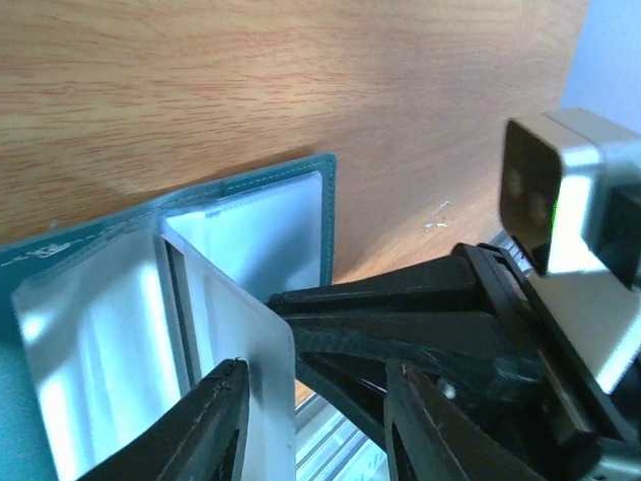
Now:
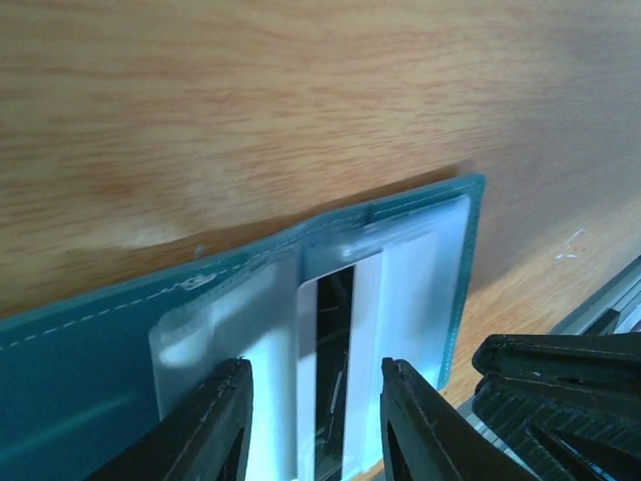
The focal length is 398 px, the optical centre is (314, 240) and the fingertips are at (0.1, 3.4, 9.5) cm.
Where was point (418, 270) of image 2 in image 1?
[275, 237]
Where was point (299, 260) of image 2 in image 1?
[155, 229]
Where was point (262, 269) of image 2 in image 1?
[118, 238]
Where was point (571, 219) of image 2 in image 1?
[435, 193]
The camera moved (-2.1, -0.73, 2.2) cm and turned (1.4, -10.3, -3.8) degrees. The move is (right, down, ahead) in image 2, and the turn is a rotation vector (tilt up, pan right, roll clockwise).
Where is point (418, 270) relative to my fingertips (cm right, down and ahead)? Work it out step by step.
Match in image 1: (275, 237)
Lens distortion: small
Without the rotation = (275, 237) rotated by (-1.4, 10.3, 3.8) degrees = (347, 247)
Shift in x = 347 - 418 = -71 px
Pixels from centre = 347 - 314 = 33 px
Depth = (focal length · move right - pixels from centre · move ahead) / shift = (398 · (-2.1) - 33 · 2.2) / (-71) = (-835.8 - 72.6) / (-71) = -908.4 / (-71) = 12.8 cm
Right of the camera = (x - centre x) · depth / focal length = (418 - 314) · 12.8 / 398 = 3.3 cm
Down from the camera = (y - centre y) · depth / focal length = (270 - 240) · 12.8 / 398 = 1.0 cm
From the fingertips = (right, down, depth) - fingertips = (3.3, 1.0, 12.8) - (0.1, 3.4, 9.5) = (3.2, -2.4, 3.3) cm
Between the fingers? no
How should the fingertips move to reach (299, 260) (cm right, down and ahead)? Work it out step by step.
Match in image 1: (155, 229)
Lens distortion: small
Without the rotation = (155, 229) rotated by (-1.4, 10.3, 3.8) degrees = (234, 231)
Shift in x = 234 - 299 = -65 px
Pixels from centre = 234 - 314 = -80 px
Depth = (focal length · move right - pixels from centre · move ahead) / shift = (398 · (-2.1) - (-80) · 2.2) / (-65) = (-835.8 - (-176)) / (-65) = -659.8 / (-65) = 10.2 cm
Right of the camera = (x - centre x) · depth / focal length = (299 - 314) · 10.2 / 398 = -0.4 cm
Down from the camera = (y - centre y) · depth / focal length = (260 - 240) · 10.2 / 398 = 0.5 cm
From the fingertips = (right, down, depth) - fingertips = (-0.4, 0.5, 10.2) - (0.1, 3.4, 9.5) = (-0.5, -2.9, 0.7) cm
Between the fingers? no
